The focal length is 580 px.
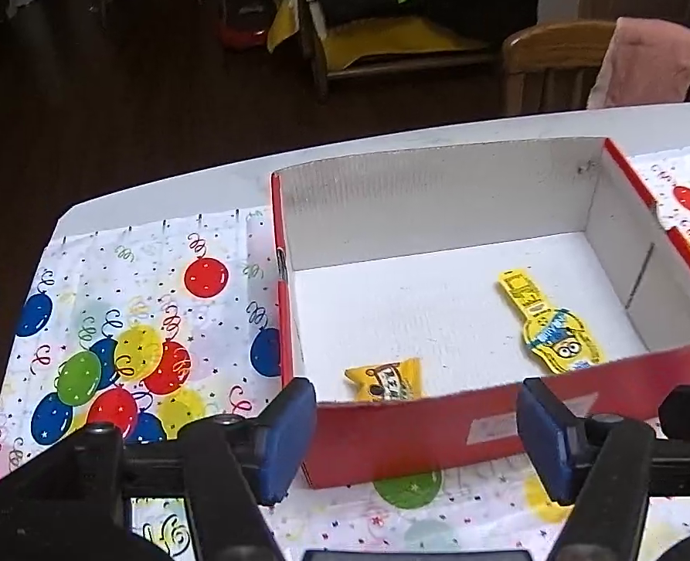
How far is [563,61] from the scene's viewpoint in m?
0.83

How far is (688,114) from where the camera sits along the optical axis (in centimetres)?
64.7

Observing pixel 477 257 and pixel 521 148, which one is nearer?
pixel 521 148

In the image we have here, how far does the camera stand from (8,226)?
1.76m

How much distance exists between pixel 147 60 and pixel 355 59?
1.18 meters

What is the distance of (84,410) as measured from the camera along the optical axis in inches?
16.39

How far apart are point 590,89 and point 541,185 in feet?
1.81

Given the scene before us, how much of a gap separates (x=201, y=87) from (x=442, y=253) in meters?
2.07

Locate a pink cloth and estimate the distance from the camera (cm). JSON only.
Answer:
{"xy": [648, 62], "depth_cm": 80.0}

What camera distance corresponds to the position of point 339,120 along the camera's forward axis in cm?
199.4

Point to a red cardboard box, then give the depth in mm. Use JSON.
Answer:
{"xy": [501, 426], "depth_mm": 325}

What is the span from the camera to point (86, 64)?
2.63m

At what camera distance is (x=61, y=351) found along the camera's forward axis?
18.03 inches

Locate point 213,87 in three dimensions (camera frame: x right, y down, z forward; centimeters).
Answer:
(-55.9, -78.7, 226.6)

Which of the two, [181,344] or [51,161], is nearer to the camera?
[181,344]

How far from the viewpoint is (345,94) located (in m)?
2.12

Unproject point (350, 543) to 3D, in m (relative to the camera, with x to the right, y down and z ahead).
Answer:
(0.000, 0.165, 0.337)

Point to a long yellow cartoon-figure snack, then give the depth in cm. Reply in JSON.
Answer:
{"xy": [548, 325], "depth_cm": 42.7}

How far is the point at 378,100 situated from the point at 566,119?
4.947 feet

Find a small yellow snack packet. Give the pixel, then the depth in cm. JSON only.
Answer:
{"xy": [385, 381], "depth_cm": 39.4}

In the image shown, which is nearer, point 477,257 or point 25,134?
point 477,257
